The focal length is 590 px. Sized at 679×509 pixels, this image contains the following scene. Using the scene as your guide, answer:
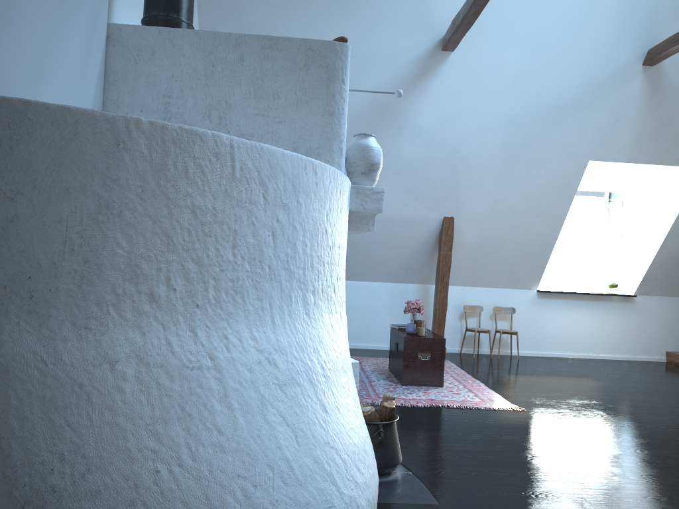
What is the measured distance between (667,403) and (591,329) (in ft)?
9.45

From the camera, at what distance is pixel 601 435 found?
4417 mm

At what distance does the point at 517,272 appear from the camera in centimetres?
824

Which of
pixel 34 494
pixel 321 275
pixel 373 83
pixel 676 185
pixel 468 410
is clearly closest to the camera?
pixel 34 494

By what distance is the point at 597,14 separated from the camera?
5991 mm

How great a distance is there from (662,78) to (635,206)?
8.64 feet

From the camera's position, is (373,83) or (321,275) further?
(373,83)

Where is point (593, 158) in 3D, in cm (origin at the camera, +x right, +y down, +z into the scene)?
(306, -116, 708)

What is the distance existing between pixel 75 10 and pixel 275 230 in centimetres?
135

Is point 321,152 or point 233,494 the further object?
point 321,152

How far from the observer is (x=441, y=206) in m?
7.51

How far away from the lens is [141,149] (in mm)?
1711

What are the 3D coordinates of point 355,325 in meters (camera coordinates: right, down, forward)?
(0.23, 1.00, 8.31)

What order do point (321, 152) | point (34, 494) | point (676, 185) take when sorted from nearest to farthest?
point (34, 494)
point (321, 152)
point (676, 185)

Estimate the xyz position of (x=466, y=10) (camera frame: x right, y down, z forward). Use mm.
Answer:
(1136, -2186, 5261)

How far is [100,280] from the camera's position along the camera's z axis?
1660 mm

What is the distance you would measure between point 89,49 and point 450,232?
5.65 m

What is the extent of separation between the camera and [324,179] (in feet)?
7.70

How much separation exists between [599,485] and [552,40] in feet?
15.1

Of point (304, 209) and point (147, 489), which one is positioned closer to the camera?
point (147, 489)

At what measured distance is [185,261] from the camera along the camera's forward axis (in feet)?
5.91

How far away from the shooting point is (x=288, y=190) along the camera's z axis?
211 cm

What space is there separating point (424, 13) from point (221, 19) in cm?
206
